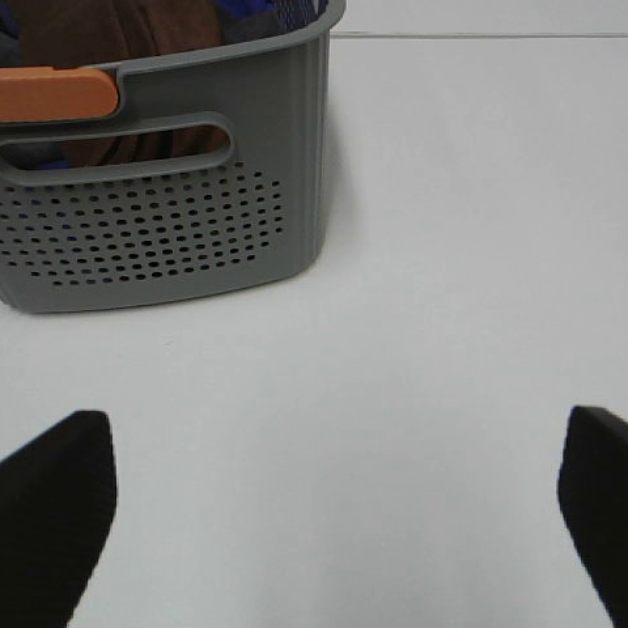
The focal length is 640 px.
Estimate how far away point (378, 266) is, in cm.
47.1
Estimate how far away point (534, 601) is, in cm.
32.6
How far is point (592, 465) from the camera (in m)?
0.109
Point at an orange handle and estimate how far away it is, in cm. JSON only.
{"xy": [20, 93], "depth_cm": 28.4}
